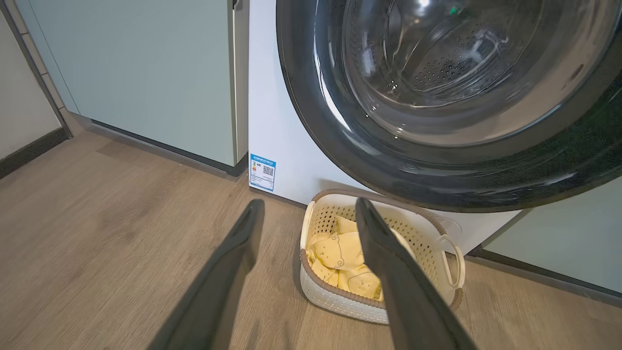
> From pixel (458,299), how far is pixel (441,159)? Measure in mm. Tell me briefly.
Pixel (458,299) and pixel (441,159) sit about 241 millimeters from each other.
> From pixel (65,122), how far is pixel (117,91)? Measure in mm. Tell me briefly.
Pixel (65,122) and pixel (117,91) sit about 337 millimeters from each other.
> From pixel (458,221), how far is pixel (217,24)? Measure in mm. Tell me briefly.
Pixel (458,221) and pixel (217,24) sit about 638 millimeters from each other.
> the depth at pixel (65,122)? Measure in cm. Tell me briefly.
The range from the camera to pixel (65,122) is 73.3 centimeters.
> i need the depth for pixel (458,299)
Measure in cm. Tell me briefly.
In this image, the depth of pixel (458,299) is roughly 39.6 centimeters.
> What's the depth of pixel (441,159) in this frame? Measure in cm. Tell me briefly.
Looking through the camera, pixel (441,159) is about 41.9 centimeters away.
